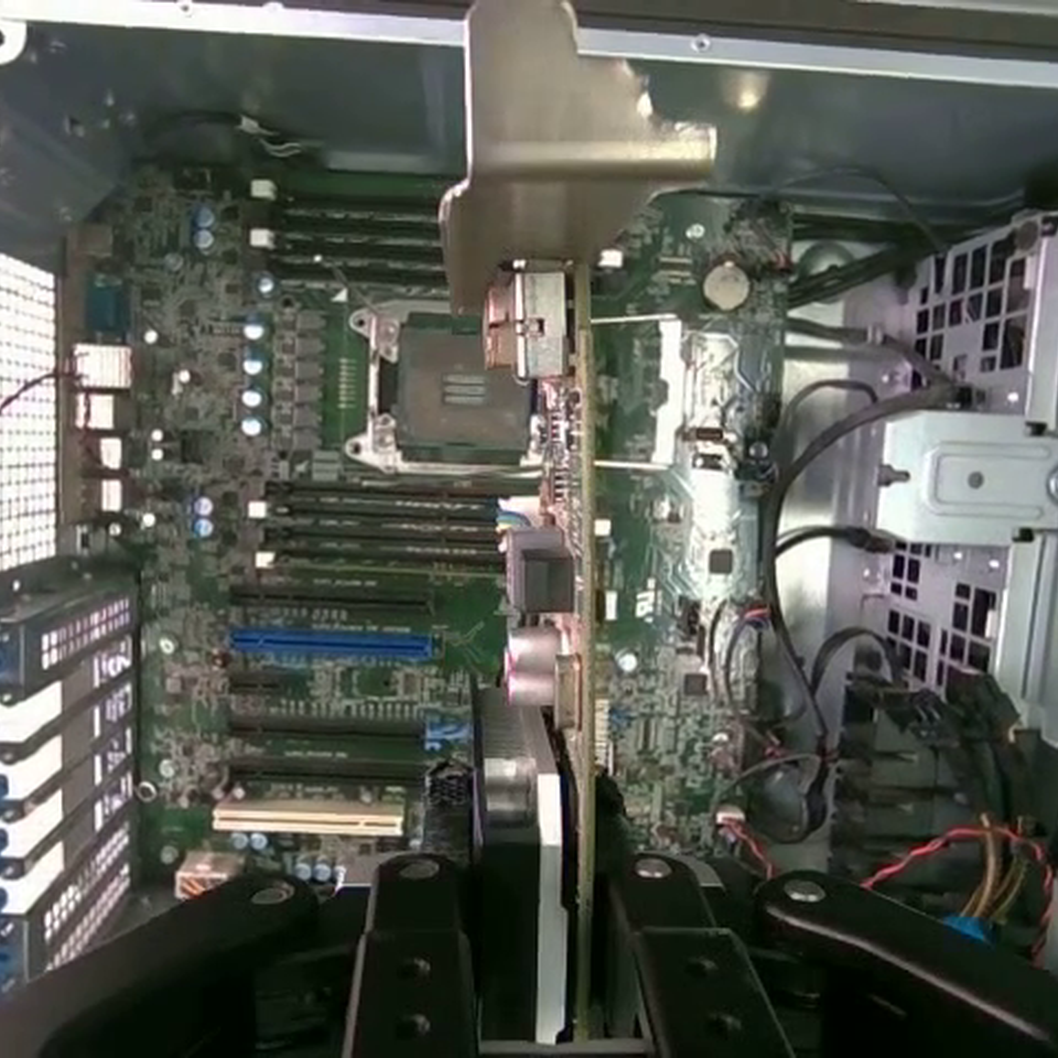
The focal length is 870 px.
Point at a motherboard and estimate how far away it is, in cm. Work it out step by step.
Location: (331, 474)
Edges: (105, 519), (757, 540)
Span in pixels = √((757 - 105)² + (540 - 519)²) = 652 px
Physical span ≈ 29.2 cm
Depth = focal length × physical span / span in pixels = 870 × 29.2 / 652 = 39.0 cm
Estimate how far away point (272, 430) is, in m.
0.385
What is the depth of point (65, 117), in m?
0.281
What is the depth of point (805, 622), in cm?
41.3
